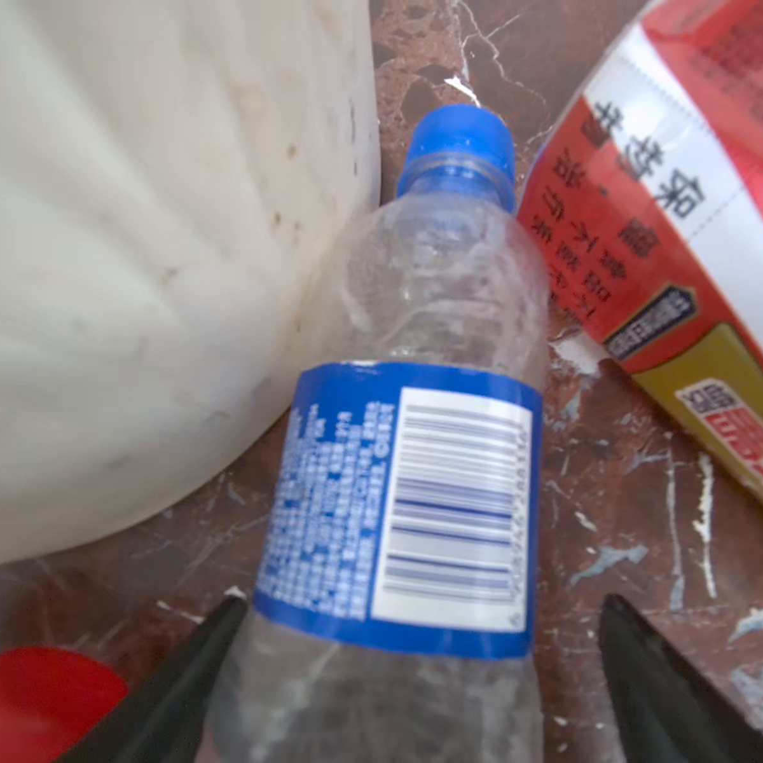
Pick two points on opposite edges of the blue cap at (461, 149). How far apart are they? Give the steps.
Actual size ~ 2.7 cm
Edges: (409, 149), (514, 149)
Apparent size = 514 - 409 = 105 px
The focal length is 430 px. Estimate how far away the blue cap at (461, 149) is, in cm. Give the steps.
Distance = focal length * actual size / apparent size = 430 * 2.7 / 105 = 11.1 cm
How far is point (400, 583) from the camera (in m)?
0.064
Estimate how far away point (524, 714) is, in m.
0.066
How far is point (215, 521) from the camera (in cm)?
12.1
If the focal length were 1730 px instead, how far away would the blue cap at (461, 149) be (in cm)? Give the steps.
Distance = focal length * actual size / apparent size = 1730 * 2.7 / 105 = 44.5 cm
